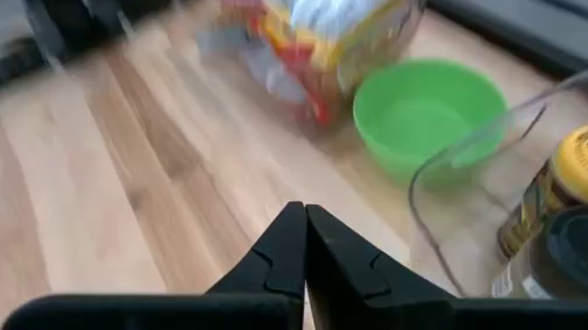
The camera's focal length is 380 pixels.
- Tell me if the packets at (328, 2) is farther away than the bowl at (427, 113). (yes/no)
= No.
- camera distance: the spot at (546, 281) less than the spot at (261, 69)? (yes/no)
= Yes.
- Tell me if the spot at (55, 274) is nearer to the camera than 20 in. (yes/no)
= Yes.
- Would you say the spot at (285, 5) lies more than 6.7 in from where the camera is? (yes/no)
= Yes.
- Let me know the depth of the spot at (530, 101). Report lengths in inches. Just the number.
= 14.3
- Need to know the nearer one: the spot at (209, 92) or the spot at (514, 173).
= spot at (514, 173)
